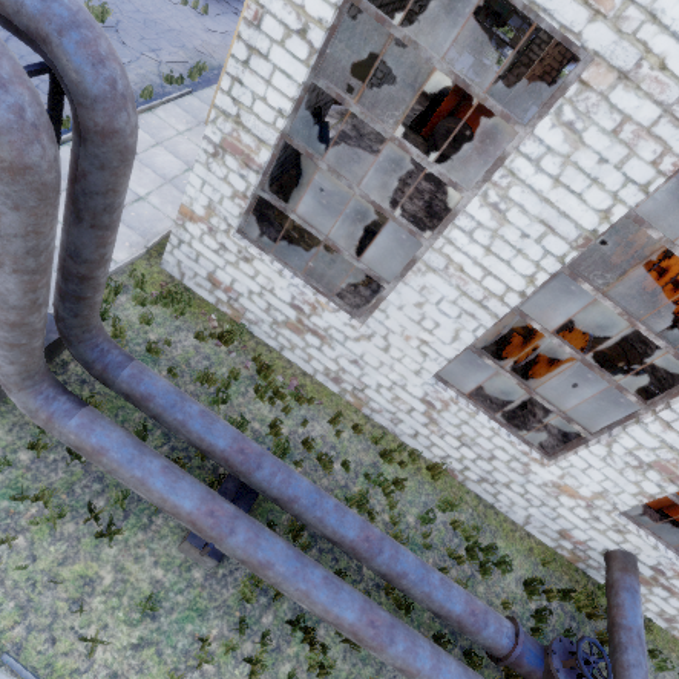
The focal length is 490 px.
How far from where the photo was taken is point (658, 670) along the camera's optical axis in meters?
10.2

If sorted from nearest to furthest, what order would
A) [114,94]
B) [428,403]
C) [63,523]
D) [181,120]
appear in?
[114,94]
[63,523]
[428,403]
[181,120]

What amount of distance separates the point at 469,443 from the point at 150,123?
1110 centimetres

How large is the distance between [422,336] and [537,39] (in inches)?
726

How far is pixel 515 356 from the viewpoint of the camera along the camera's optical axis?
12.5 meters

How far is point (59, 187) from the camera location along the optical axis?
4.12m

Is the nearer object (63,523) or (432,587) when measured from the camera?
(63,523)

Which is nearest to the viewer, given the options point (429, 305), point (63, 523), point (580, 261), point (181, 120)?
point (63, 523)

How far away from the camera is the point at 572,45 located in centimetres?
590

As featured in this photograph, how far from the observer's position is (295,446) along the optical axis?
908 centimetres

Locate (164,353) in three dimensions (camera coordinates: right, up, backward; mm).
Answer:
(-3156, -257, -8634)

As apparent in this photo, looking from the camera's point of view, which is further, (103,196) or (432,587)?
(432,587)

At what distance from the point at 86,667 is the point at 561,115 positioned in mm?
8864

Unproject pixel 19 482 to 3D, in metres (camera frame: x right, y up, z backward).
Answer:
(-4.44, -1.98, -6.48)

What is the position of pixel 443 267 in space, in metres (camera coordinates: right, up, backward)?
(1.62, 1.12, -7.88)

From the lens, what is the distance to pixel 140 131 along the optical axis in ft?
40.0

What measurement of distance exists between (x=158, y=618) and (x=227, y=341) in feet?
15.9

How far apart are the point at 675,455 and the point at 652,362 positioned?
37.8ft

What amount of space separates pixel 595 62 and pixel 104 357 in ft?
23.4

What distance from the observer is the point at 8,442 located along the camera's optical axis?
6697mm

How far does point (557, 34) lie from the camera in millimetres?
5894

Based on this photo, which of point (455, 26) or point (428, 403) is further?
point (455, 26)

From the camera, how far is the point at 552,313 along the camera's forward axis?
1234cm
